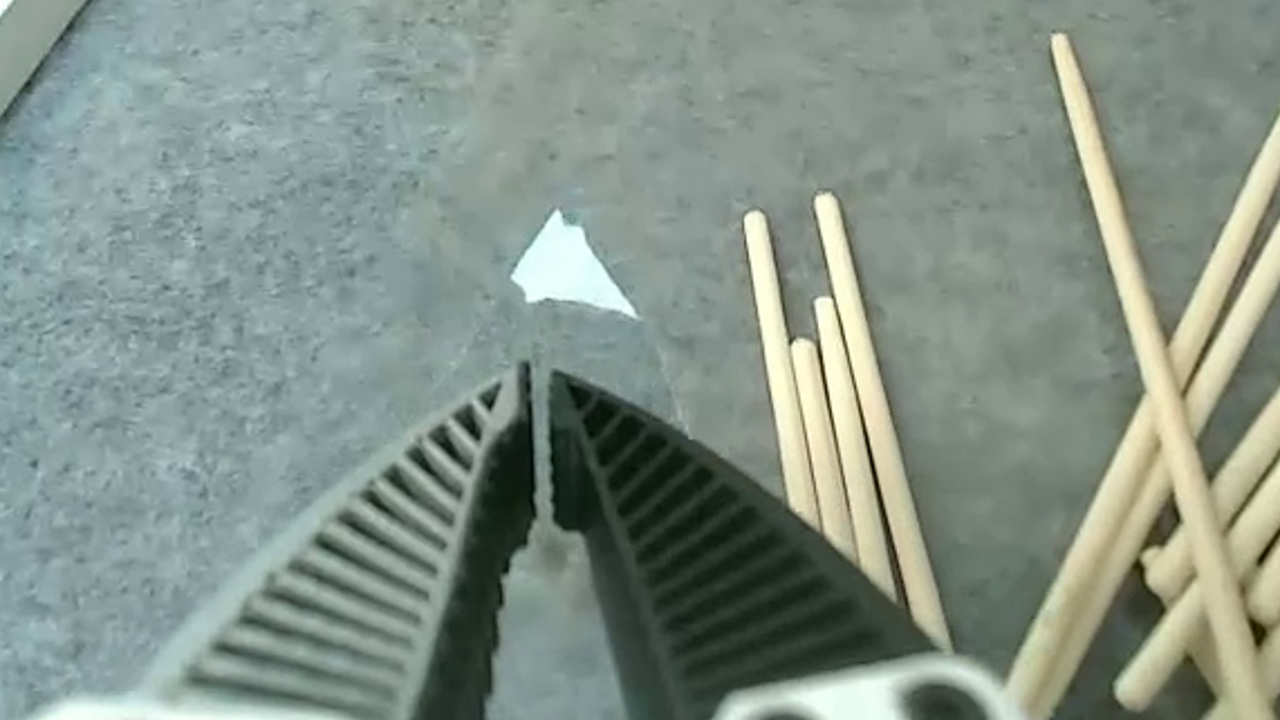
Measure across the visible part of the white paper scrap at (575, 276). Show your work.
Physical size ≈ 1.9 cm
Opposite edges: (536, 302), (600, 261)
Apparent size = √((600 - 536)² + (302 - 261)²) = 76 px
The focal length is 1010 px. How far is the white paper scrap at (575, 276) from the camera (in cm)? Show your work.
Depth = focal length · physical size / apparent size = 1010 · 1.9 / 76 = 25.2 cm
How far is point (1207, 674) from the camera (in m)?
0.18
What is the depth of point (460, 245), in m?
0.26
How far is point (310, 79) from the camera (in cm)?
30.7
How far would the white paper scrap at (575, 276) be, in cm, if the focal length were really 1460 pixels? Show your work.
Depth = focal length · physical size / apparent size = 1460 · 1.9 / 76 = 36.5 cm
